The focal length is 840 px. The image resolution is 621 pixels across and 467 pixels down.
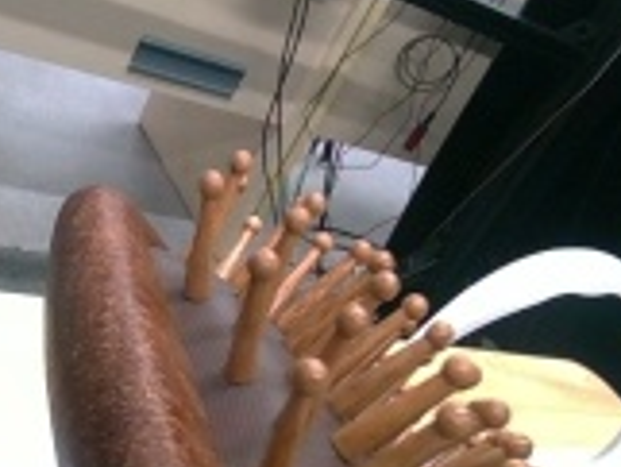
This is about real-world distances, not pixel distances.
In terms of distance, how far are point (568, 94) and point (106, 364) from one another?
1346mm

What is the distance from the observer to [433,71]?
166.0 centimetres

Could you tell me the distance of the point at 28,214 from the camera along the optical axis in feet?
4.921

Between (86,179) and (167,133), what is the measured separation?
10.84 inches

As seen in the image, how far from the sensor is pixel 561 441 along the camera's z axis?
1.526 feet

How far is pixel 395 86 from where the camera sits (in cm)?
164.4

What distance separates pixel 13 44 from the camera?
50.16 inches

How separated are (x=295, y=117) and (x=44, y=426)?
1345 millimetres

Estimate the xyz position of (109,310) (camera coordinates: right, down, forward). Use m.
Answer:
(-0.018, 0.007, 0.075)

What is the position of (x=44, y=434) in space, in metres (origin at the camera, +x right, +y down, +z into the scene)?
(-0.090, 0.068, 0.272)

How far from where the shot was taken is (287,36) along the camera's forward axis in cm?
146.0

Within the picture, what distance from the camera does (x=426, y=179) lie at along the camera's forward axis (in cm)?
146.0

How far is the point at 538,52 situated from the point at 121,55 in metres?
0.653

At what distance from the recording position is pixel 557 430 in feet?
1.557

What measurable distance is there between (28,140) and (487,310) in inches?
66.39

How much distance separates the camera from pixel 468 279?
4.778 feet

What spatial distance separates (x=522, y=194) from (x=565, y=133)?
115 mm

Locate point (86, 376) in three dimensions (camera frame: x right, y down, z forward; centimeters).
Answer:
(-2.0, 1.3, 7.2)
